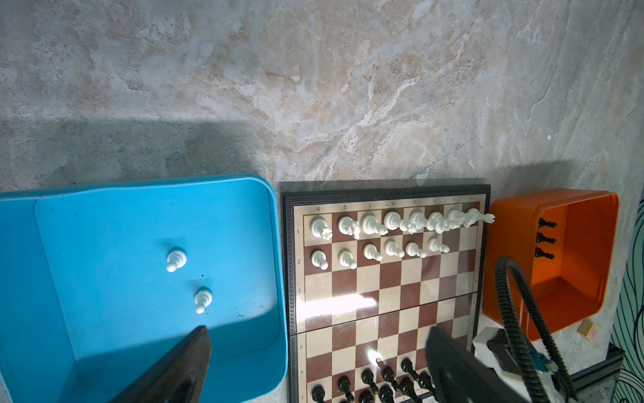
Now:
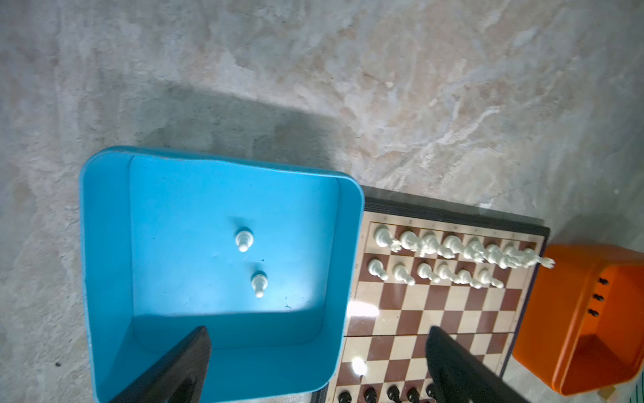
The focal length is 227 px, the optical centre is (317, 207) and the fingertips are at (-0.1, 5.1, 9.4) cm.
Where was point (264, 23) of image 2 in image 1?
[149, 42]
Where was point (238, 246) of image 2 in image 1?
[166, 267]
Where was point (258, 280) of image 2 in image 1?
[200, 297]
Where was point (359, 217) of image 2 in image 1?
[275, 213]
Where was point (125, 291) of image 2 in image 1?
[59, 337]
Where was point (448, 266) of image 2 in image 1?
[394, 241]
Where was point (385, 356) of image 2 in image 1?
[351, 343]
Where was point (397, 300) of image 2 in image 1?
[349, 285]
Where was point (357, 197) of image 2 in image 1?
[270, 194]
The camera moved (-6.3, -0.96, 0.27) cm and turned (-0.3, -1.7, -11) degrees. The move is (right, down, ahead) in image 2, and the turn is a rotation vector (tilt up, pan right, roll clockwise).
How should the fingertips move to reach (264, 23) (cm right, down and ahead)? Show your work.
Match in image 1: (149, 42)
Lens distortion: small
Corrected for the turn = (149, 42) rotated by (0.3, 1.7, 11) degrees = (192, 15)
Disparity in x = 192 - 264 = -72 px
Pixels from centre = 192 - 317 = -125 px
Depth = (focal length · move right - pixels from centre · move ahead) / disparity = (227 · (-6.3) - (-125) · 0.27) / (-72) = (-1430.1 - (-33.75)) / (-72) = -1396.35 / (-72) = 19.4 cm
Right of the camera ≈ -4.6 cm
Down from the camera ≈ -14.8 cm
From the fingertips = (right, down, depth) - fingertips = (-4.6, -14.8, 19.4) - (-0.1, 5.1, 9.4) = (-4.5, -19.9, 10.0) cm
Between the fingers? no
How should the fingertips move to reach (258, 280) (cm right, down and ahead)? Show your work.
Match in image 1: (200, 297)
Lens distortion: small
Corrected for the turn = (200, 297) rotated by (0.3, 1.7, 11) degrees = (194, 271)
Disparity in x = 194 - 258 = -64 px
Pixels from centre = 194 - 317 = -123 px
Depth = (focal length · move right - pixels from centre · move ahead) / disparity = (227 · (-6.3) - (-123) · 0.27) / (-64) = (-1430.1 - (-33.21)) / (-64) = -1396.89 / (-64) = 21.8 cm
Right of the camera ≈ -5.7 cm
Down from the camera ≈ 6.6 cm
From the fingertips = (right, down, depth) - fingertips = (-5.7, 6.6, 21.8) - (-0.1, 5.1, 9.4) = (-5.6, 1.5, 12.4) cm
Between the fingers? no
